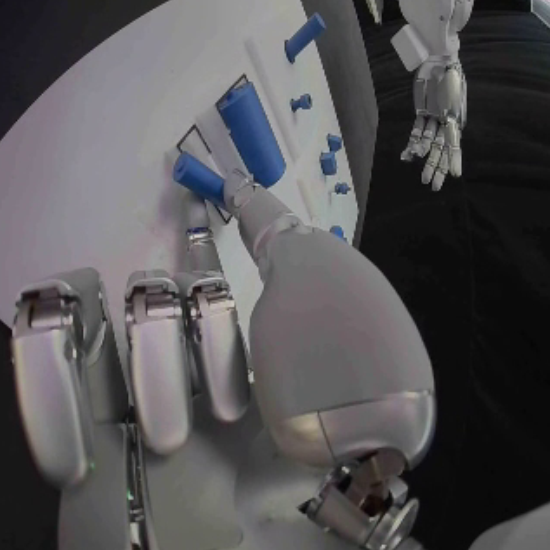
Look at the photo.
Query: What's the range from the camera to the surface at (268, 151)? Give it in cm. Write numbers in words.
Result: fifteen centimetres
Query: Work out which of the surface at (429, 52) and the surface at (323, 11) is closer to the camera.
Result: the surface at (429, 52)
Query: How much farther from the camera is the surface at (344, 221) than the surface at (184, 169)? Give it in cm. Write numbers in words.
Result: twenty-eight centimetres
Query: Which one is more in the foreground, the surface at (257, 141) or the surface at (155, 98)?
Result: the surface at (155, 98)
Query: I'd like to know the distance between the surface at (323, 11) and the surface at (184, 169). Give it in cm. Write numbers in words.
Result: thirty-nine centimetres
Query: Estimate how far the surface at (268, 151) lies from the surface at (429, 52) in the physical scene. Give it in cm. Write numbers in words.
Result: twenty-nine centimetres
